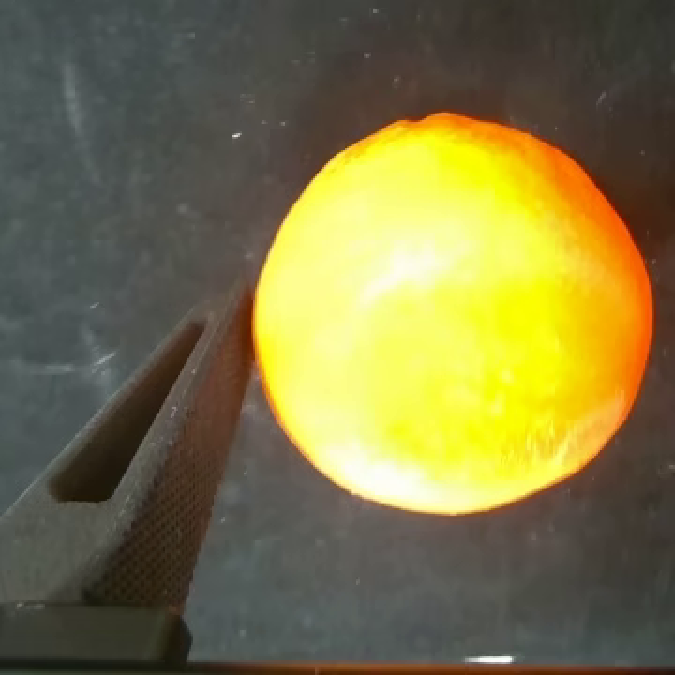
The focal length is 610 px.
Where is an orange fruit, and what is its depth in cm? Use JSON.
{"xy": [454, 315], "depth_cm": 9.5}
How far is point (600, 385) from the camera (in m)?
0.104
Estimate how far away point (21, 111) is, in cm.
12.4
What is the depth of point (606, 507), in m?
0.181
